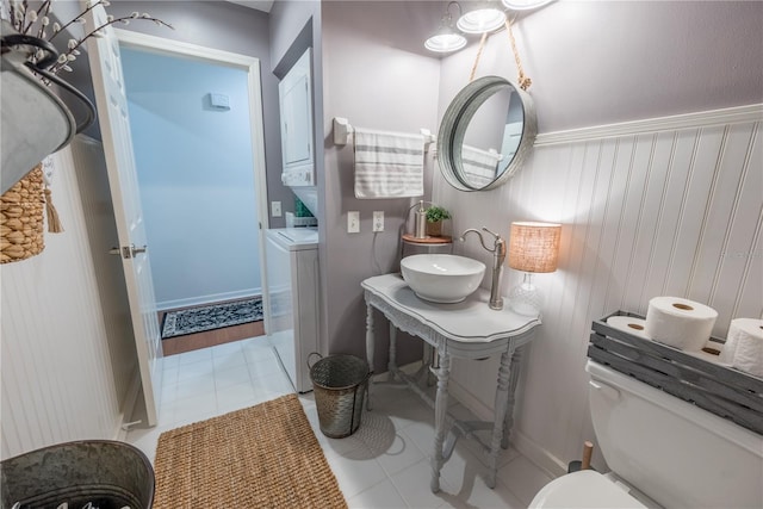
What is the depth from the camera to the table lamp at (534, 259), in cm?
127.4
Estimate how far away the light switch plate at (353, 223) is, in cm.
181.9
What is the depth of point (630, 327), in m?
1.062
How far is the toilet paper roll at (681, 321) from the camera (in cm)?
89.9
